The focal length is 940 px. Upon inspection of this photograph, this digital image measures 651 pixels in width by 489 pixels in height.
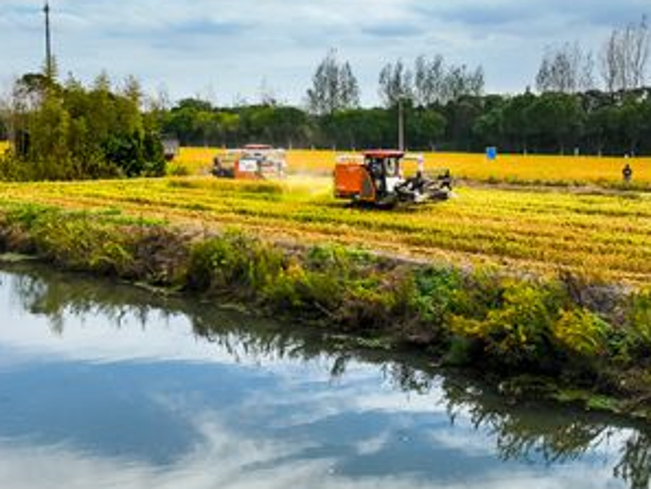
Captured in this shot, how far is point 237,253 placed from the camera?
59.2 feet

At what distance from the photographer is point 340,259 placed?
1663cm

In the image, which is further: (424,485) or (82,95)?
(82,95)

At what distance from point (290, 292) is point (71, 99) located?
34142 mm

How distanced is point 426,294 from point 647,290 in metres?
3.42

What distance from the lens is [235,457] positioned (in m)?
9.85

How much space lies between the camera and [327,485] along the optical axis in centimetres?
907

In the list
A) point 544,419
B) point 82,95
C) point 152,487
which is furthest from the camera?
point 82,95

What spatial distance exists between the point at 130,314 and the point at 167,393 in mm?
5453

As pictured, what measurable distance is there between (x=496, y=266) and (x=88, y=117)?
3518cm

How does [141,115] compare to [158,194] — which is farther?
[141,115]

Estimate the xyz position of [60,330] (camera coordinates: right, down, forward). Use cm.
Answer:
(-463, 149, 1621)

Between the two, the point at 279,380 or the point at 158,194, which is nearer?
the point at 279,380

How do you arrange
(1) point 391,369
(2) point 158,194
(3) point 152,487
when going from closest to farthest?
(3) point 152,487, (1) point 391,369, (2) point 158,194

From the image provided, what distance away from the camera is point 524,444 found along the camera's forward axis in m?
10.5

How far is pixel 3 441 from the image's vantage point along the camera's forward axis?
33.7 feet

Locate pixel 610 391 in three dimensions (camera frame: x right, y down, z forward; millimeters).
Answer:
(3438, 1773, 11414)

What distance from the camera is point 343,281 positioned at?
15646mm

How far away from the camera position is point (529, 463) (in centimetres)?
992

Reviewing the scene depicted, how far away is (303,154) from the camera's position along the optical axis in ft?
241

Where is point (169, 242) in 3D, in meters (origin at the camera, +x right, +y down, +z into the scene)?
(-3.47, -0.05, 20.71)

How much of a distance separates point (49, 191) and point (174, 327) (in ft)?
74.7

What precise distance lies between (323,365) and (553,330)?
3.57 metres
